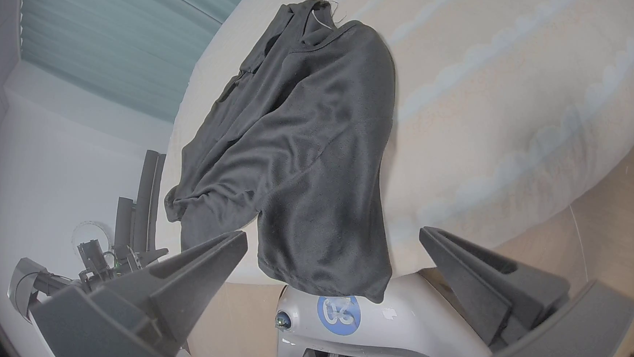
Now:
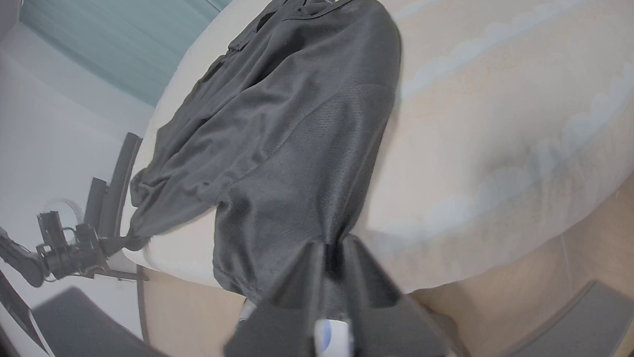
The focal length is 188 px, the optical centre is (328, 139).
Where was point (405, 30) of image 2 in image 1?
[397, 55]
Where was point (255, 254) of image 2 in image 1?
[295, 250]
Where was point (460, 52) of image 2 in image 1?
[443, 78]
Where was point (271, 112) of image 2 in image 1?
[292, 133]
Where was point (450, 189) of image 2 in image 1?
[434, 194]
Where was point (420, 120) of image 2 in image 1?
[410, 141]
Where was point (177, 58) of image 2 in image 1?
[186, 73]
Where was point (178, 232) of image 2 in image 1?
hidden
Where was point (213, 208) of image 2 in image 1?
[253, 217]
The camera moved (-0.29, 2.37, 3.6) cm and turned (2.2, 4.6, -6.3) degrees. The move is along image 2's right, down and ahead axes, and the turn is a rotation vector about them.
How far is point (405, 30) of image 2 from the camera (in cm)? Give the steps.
In image 1: (397, 55)
Lens distortion: too large to triangulate
Estimated depth: about 13.1 cm
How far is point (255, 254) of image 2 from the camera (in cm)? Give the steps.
In image 1: (295, 250)
Lens distortion: too large to triangulate
Estimated depth: about 11.6 cm
